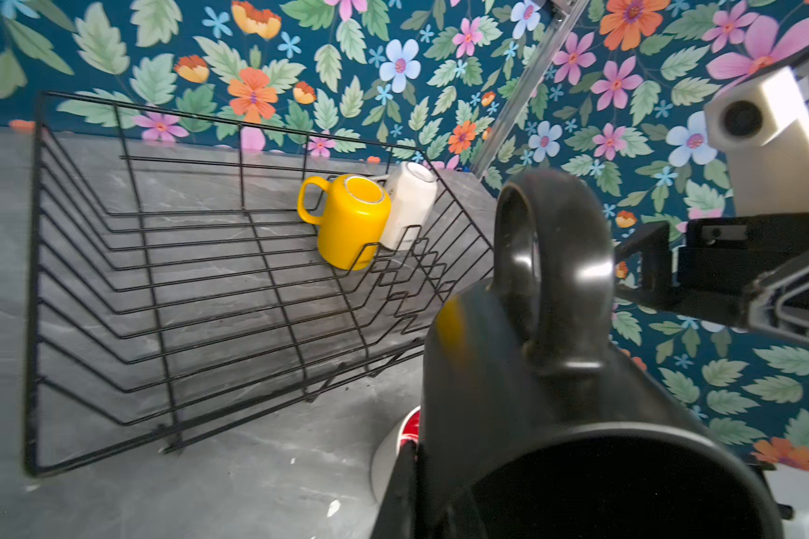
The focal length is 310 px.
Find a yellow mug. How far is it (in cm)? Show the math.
Location: (356, 209)
Edge pixels: (324, 258), (354, 175)
Apparent size = √((354 - 324)² + (258 - 175)²) = 88 px
Actual size ≈ 10.9 cm
Distance = focal length × actual size / apparent size = 310 × 10.9 / 88 = 38.4 cm
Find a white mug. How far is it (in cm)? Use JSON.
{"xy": [409, 187], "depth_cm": 43.9}
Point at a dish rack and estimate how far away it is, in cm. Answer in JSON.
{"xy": [197, 323], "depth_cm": 33.2}
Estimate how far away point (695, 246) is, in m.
0.234
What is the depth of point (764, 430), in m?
0.565
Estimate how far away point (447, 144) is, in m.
0.811
